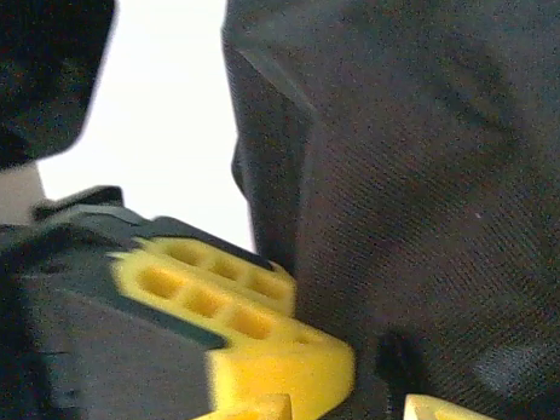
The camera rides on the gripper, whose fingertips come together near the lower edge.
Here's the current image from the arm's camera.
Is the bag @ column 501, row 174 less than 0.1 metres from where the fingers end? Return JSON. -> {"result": true}
